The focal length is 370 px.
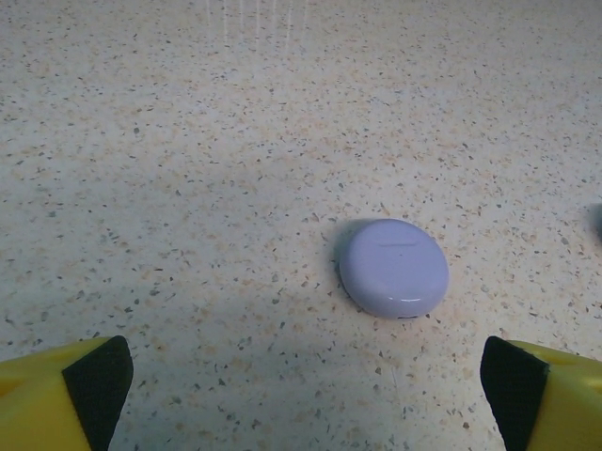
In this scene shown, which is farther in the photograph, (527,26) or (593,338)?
(527,26)

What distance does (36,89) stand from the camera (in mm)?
232

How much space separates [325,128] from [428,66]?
130 millimetres

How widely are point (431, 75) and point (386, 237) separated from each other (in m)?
0.193

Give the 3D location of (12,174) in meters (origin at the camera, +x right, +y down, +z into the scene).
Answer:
(-0.151, -0.027, 0.190)

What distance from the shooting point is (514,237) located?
203 mm

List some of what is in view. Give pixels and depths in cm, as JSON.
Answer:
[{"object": "lilac case", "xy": [394, 268], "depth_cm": 15.7}]

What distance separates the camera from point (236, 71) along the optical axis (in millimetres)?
267

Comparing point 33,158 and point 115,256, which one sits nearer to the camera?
point 115,256

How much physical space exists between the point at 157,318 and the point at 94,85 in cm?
17.5

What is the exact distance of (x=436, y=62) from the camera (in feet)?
1.013

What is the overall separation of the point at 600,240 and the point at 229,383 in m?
0.218

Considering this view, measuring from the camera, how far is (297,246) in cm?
18.3

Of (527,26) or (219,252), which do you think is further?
(527,26)

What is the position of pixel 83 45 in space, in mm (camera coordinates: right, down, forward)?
(-160, -132, 267)

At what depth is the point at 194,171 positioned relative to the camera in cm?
20.5

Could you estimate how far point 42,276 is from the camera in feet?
0.520

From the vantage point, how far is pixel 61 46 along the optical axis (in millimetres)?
263
